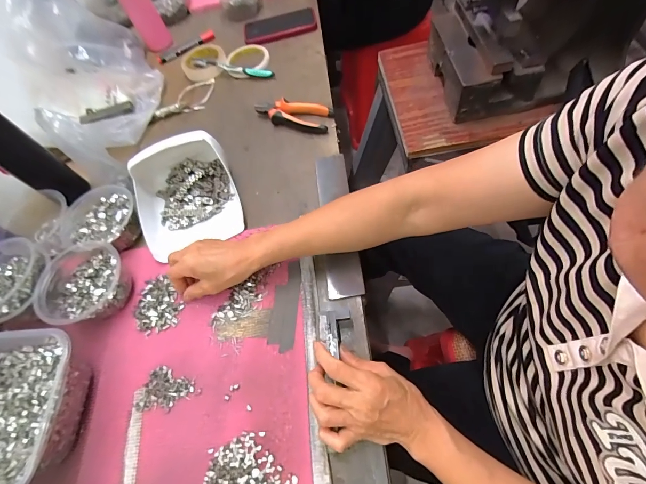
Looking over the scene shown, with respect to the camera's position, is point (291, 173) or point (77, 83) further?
point (77, 83)

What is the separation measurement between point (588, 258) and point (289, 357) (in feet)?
1.049

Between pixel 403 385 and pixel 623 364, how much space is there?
19.2cm

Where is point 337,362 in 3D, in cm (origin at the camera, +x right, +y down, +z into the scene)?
(1.6, 12.6, 34.3)

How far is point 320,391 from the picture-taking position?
0.334 meters

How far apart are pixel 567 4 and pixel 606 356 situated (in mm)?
527

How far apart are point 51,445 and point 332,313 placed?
34.1cm

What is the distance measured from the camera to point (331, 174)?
1.754 ft

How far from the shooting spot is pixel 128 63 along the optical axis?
28.45 inches

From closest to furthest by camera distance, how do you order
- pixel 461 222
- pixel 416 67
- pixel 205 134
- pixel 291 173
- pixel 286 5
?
pixel 461 222 → pixel 205 134 → pixel 291 173 → pixel 416 67 → pixel 286 5

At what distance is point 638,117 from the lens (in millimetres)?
212

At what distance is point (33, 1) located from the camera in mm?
633

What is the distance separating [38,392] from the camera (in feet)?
1.245

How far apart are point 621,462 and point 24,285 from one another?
0.644m

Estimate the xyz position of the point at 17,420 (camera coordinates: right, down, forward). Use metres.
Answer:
(-0.345, 0.201, 0.369)

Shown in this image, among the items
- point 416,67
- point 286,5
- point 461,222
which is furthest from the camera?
point 286,5

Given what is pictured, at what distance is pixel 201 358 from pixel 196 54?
26.60 inches

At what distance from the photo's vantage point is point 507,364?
1.410 ft

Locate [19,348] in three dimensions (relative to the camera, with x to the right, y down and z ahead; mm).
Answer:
(-381, 134, 411)

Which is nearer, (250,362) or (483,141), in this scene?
(250,362)

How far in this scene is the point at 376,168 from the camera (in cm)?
103.0

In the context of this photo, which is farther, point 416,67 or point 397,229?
point 416,67

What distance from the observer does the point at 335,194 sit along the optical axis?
0.534 metres
